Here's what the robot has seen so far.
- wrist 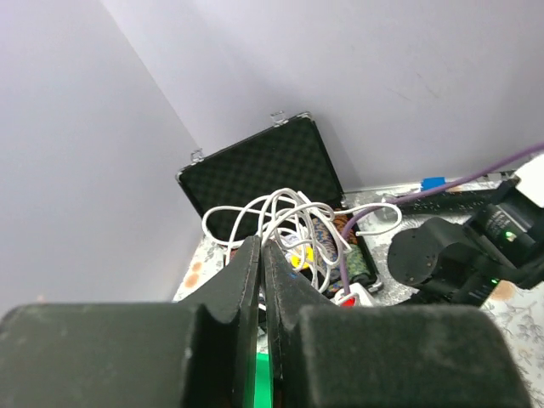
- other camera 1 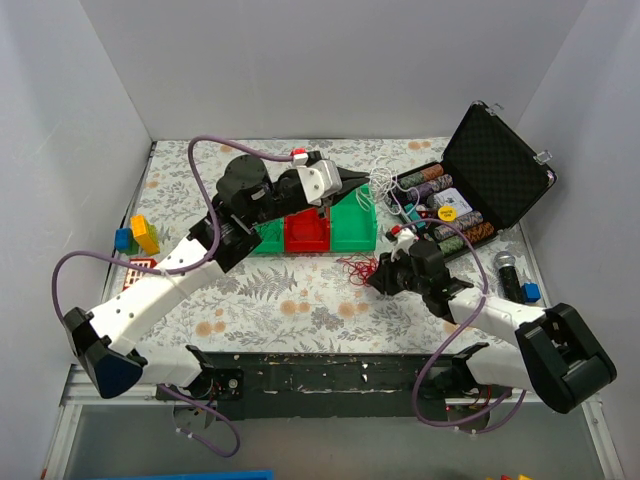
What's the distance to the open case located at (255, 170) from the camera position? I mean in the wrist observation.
0.677m
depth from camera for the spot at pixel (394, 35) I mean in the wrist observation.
0.545m
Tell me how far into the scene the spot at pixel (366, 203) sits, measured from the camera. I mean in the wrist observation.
0.725m
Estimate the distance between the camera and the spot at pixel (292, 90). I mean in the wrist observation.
0.682m
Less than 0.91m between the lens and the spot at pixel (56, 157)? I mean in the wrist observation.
yep
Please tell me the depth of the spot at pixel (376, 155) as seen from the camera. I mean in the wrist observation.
0.730m
